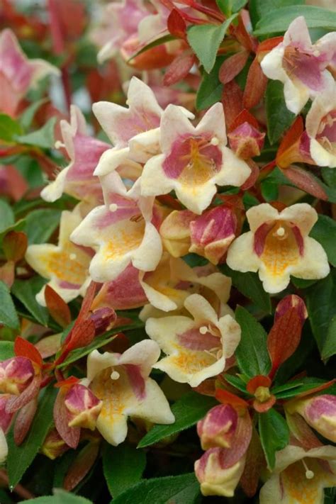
**Let me check the distance from the red leaf at pixel x=283, y=338 to the small green leaflet at pixel x=32, y=438. Use cm. Round it.**
7 cm or so.

**How far are the flower bud at pixel x=213, y=233 and the spot at x=252, y=278 from each other? Use cm. Round it.**
3 cm or so.

**Now find how far the reddish new growth leaf at pixel x=57, y=307 is from the flower at pixel x=192, y=159. Use cm. Round it.**
It comes to 5 cm.

**What is the distance between the camera and the flower bud at pixel x=213, y=233? Use cm. Round it.**
That's 29 cm.

**need distance the spot at x=246, y=362 to the spot at x=161, y=142
Use cm. Round it.**
That's roughly 6 cm.

**How far does the camera sit from the spot at x=246, y=362? Use cm. Round it.**
30 cm or so.

**How far back from the lens is the small green leaflet at pixel x=32, y=438? Use cm. Round it.**
The depth is 30 cm.

